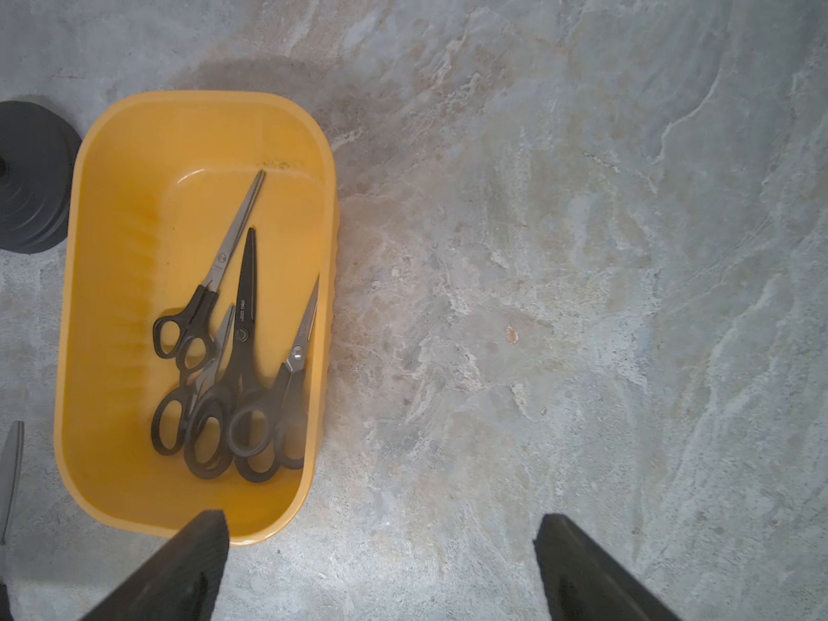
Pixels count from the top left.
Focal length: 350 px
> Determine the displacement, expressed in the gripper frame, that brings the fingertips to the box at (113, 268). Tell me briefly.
Roughly 18.9 cm left, 1.4 cm up and 17.2 cm forward.
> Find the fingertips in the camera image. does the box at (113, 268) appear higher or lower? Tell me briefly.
In the camera image, the box at (113, 268) appears higher than the fingertips.
